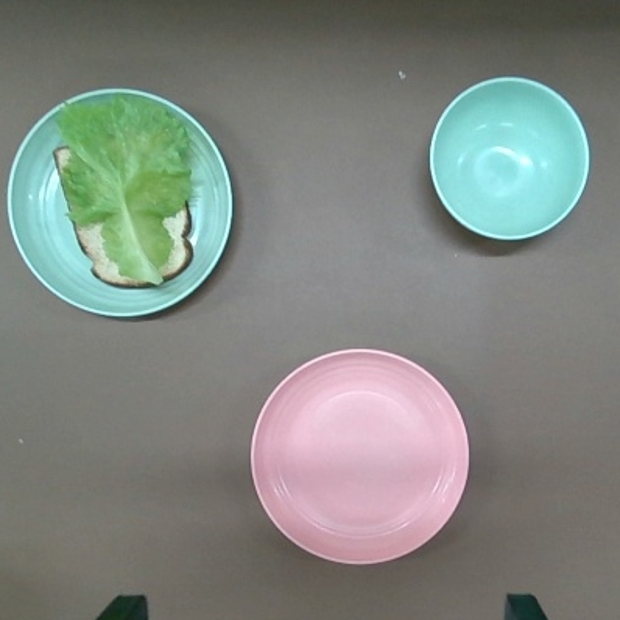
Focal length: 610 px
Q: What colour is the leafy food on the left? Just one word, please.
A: Green
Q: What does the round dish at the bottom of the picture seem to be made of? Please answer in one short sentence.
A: It seems to be made of glossy ceramic or plastic.
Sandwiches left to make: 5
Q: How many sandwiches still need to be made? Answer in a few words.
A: 5 sandwiches
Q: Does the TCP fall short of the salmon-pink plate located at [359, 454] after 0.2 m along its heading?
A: Yes.
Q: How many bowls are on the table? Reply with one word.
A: One
